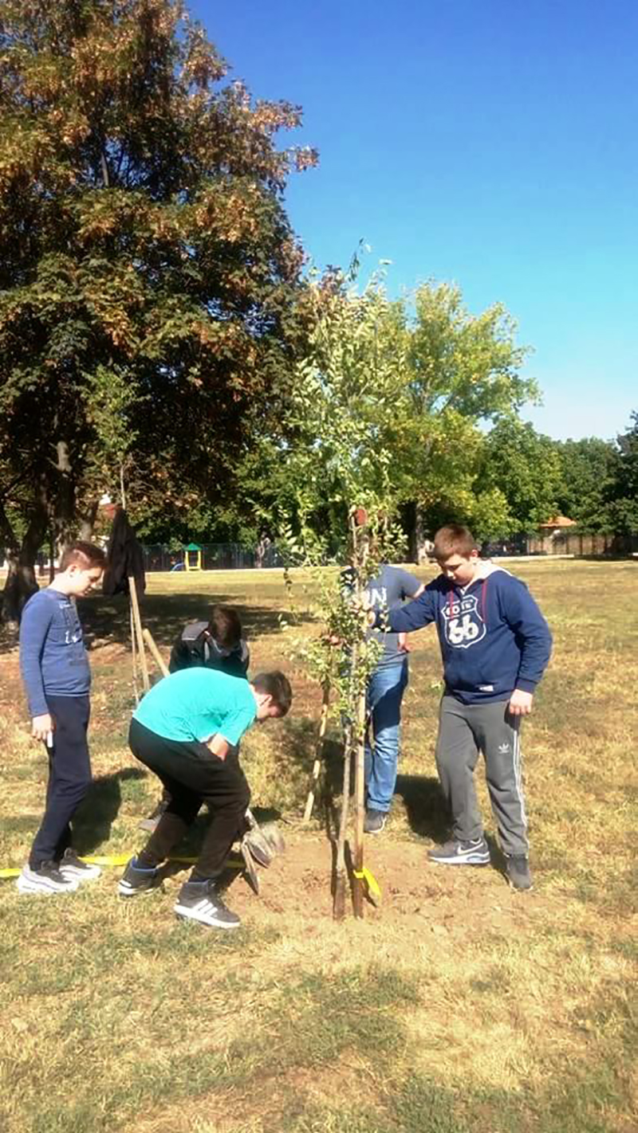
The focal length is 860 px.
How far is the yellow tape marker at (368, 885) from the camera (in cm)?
467.2
